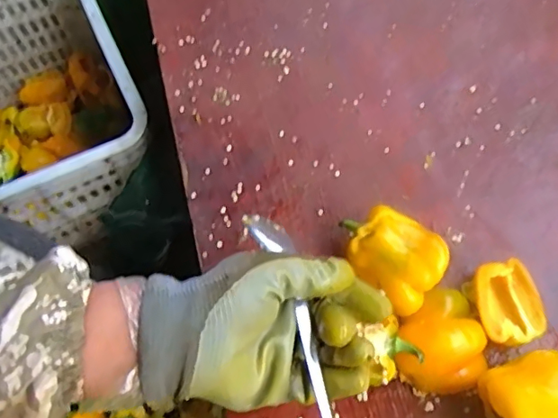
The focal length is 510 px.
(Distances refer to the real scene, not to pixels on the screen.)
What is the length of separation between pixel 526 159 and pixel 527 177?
2.1 centimetres

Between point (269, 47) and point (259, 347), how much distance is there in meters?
0.35

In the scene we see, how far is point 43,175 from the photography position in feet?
1.82

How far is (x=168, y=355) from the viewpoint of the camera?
10.70 inches

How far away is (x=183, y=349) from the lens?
273 millimetres

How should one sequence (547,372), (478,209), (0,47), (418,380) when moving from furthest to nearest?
1. (0,47)
2. (478,209)
3. (418,380)
4. (547,372)

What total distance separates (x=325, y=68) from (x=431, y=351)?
30.6cm

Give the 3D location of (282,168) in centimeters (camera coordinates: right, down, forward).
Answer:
(0.4, -4.2, 49.6)

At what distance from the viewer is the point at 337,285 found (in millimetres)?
324

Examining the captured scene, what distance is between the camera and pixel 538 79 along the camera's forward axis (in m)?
0.54

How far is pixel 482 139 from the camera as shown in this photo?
0.51 m

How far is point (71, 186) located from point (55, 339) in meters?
0.37

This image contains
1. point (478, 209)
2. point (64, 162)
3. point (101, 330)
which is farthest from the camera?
point (64, 162)

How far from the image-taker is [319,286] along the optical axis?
0.32 metres

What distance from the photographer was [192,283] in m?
0.29

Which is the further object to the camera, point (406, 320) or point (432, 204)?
point (432, 204)

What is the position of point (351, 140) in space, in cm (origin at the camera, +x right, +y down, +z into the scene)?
(7.5, -7.0, 50.8)

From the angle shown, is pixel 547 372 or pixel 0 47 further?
pixel 0 47

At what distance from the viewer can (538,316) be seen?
1.420ft

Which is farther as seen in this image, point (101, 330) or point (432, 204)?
point (432, 204)

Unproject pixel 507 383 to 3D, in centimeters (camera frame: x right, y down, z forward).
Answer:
(16.7, 12.6, 37.7)

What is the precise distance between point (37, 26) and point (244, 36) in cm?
45.6

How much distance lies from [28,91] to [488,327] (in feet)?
2.61
